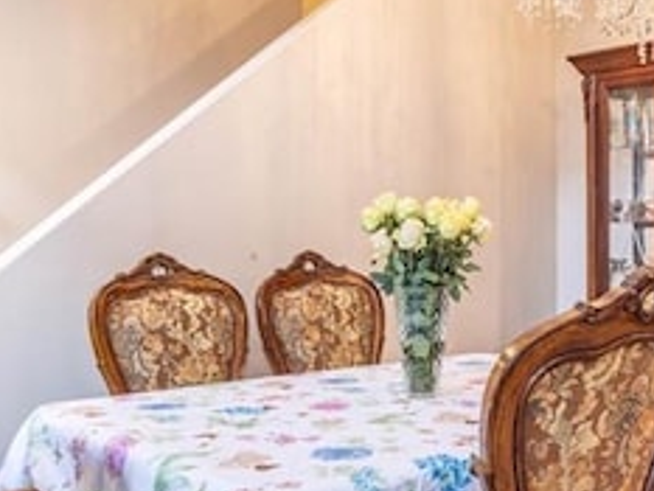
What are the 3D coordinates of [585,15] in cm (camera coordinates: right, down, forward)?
(133, -118, 467)

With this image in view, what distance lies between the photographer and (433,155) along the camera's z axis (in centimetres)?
438

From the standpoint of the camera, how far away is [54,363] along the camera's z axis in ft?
10.6

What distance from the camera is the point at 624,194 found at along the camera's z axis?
395 cm

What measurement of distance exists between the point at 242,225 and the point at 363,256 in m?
0.66

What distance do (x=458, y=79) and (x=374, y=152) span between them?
0.66 m

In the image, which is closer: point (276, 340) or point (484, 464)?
point (484, 464)

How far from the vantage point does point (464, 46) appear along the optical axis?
448cm

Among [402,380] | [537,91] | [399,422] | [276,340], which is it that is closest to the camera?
[399,422]

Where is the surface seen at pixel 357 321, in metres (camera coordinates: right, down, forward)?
(0.12, 0.27, 3.30)

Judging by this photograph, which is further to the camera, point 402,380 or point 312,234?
point 312,234

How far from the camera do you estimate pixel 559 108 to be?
4.83m

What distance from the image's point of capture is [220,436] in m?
2.03

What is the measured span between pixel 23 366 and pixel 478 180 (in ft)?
7.80

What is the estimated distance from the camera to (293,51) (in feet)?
12.7

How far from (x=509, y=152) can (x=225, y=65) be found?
154cm

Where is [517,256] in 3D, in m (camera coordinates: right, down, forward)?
(0.98, 0.06, 4.66)

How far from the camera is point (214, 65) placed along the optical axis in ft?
15.5

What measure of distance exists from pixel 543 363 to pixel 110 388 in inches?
66.1

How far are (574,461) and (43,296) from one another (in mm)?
2220

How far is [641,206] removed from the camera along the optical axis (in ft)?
12.8

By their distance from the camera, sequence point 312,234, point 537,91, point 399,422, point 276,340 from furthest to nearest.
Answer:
point 537,91 → point 312,234 → point 276,340 → point 399,422

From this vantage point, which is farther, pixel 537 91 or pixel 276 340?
pixel 537 91
